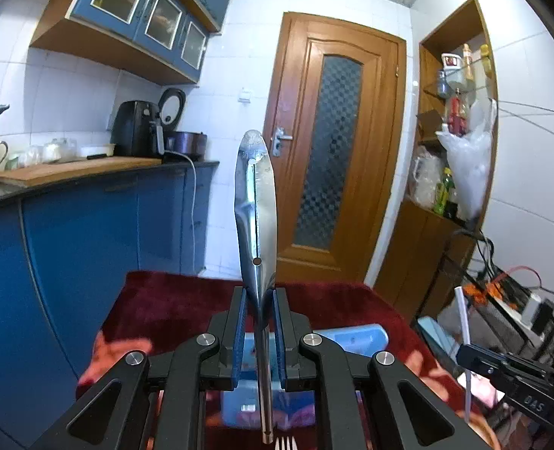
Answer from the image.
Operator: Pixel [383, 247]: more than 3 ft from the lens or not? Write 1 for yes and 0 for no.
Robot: 1
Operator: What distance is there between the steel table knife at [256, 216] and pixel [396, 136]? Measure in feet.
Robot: 4.9 ft
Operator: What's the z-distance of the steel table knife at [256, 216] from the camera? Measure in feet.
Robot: 0.4 ft
